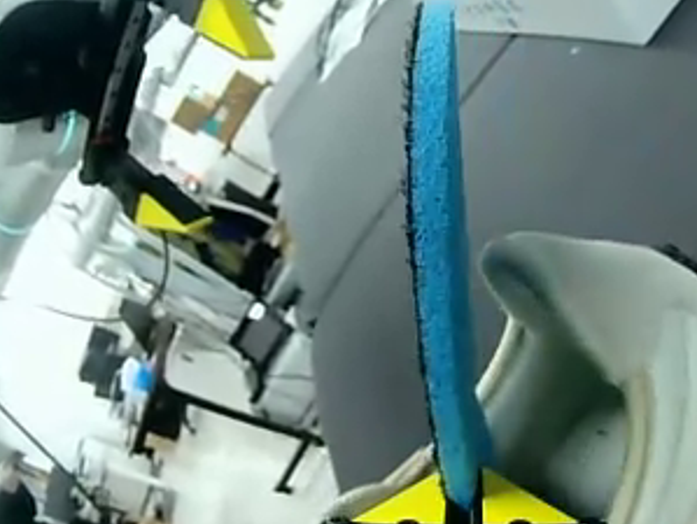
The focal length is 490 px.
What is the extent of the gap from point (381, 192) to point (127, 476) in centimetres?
496.6

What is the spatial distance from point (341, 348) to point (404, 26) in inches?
25.22

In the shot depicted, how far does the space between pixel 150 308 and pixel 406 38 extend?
1789mm

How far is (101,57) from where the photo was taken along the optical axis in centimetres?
23.5

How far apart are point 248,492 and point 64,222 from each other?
1689mm

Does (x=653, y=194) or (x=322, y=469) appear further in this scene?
(x=322, y=469)

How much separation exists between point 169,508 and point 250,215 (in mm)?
2793

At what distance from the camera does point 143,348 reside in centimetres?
211.0

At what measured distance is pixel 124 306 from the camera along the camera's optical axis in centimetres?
205.5

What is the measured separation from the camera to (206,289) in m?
2.127

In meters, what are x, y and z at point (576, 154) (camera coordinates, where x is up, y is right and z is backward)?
(0.071, 0.141, -0.284)

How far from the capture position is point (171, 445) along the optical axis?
4.701 metres

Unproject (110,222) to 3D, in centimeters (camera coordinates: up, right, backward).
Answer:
(15.5, -89.2, -168.3)

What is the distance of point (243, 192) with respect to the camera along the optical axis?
452.0 cm

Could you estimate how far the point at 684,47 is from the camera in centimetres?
23.5

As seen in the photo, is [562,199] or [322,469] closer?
[562,199]

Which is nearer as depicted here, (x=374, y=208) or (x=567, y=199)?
(x=567, y=199)

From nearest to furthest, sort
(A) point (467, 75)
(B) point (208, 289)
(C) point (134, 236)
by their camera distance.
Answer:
(A) point (467, 75)
(C) point (134, 236)
(B) point (208, 289)

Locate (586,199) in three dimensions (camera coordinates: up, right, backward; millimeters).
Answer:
(39, 135, -261)

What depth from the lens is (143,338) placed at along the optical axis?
2098mm

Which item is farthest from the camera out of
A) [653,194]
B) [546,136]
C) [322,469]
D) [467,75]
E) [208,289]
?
[208,289]

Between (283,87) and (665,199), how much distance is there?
198.6cm

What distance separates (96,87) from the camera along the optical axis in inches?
9.71
